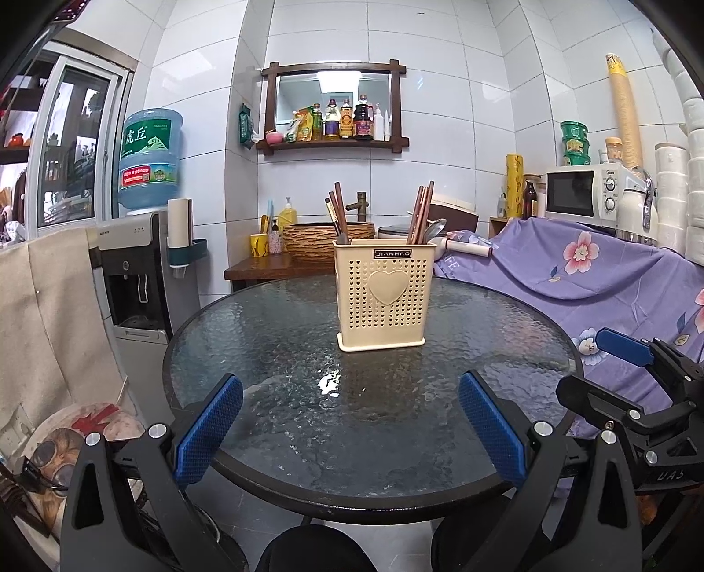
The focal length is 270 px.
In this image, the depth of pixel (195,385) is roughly twelve inches.
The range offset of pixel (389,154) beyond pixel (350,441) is forty-one inches.
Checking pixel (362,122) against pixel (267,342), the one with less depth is pixel (267,342).
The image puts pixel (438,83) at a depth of forty-four inches.
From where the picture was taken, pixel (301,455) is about eight inches away.
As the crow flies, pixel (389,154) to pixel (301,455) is fifty-five inches.
